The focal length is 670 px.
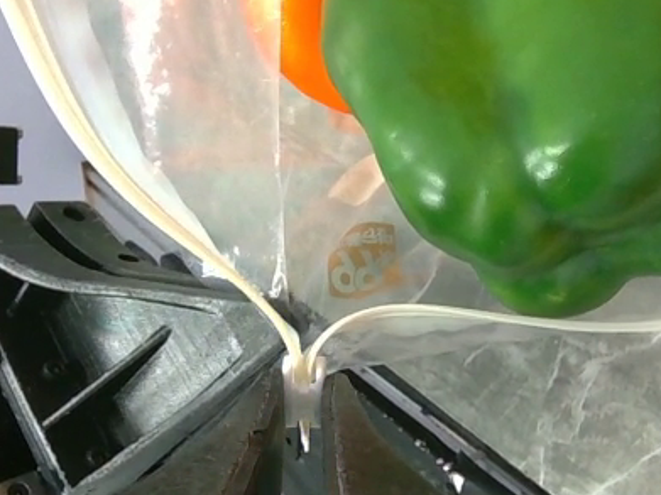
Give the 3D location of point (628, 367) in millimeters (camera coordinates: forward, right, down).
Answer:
(220, 100, 40)

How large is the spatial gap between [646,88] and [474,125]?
0.027 m

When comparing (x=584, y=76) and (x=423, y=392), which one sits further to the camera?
(x=423, y=392)

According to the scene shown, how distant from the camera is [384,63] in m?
0.122

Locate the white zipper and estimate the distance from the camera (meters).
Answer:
[308,364], 0.144 meters

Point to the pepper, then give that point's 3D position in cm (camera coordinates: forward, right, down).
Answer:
[541,73], at (11.1, 3.4, -2.8)

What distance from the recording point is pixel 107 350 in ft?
0.614

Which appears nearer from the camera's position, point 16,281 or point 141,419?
point 141,419

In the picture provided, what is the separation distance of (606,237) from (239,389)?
0.293 ft

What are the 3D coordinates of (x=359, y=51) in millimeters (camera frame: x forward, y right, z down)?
(124, 5, -35)

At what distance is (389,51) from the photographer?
0.398 feet

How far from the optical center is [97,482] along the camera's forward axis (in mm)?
166

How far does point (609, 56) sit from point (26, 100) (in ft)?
1.981

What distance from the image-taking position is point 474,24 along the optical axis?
0.383ft

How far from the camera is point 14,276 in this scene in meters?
0.206

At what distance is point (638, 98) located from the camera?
0.350 ft

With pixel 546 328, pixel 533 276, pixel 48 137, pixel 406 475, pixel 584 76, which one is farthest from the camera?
pixel 48 137

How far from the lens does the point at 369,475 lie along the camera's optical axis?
8.5cm

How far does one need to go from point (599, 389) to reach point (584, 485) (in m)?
0.042
